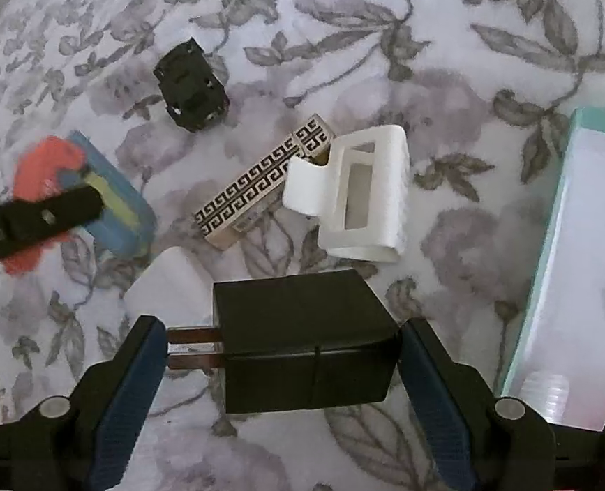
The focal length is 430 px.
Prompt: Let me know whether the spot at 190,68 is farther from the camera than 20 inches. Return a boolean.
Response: False

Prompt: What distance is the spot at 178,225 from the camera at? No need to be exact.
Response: 23 centimeters

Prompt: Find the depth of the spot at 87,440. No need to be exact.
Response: 7 centimeters

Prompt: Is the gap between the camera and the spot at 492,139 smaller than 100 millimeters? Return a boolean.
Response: False

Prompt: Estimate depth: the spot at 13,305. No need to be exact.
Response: 27 centimeters

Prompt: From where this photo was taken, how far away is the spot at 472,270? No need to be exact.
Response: 17 centimeters

